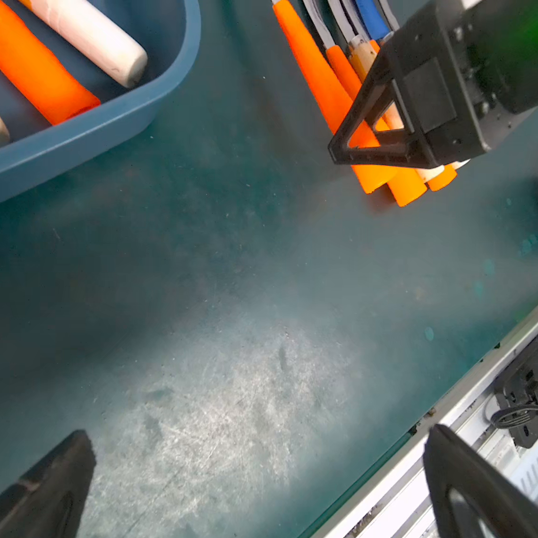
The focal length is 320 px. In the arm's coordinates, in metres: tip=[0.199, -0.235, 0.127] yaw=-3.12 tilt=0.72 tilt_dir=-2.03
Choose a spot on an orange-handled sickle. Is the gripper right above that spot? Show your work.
Orange-handled sickle: at (26, 62)
Going straight down, the gripper lands at: (178, 388)
Error right in the picture ≈ -0.094 m
Error up in the picture ≈ 0.175 m
Picture right, in the arm's axes = (cos(yaw), sin(yaw)) = (cos(-3.12), sin(-3.12)) = (-1.000, -0.022)
Picture up, in the arm's axes = (-sin(yaw), cos(yaw)) = (0.022, -1.000)
Move = error right × picture right + error up × picture up = -0.094 × (-1.000, -0.022) + 0.175 × (0.022, -1.000) = (0.098, -0.173) m
Target = tip + move = (0.199, -0.235) + (0.098, -0.173) = (0.297, -0.408) m
Length of the move = √(0.098² + (-0.173)²) = 0.199 m
Lined up (within 0.02 m)? 0.199 ≥ 0.02, so no
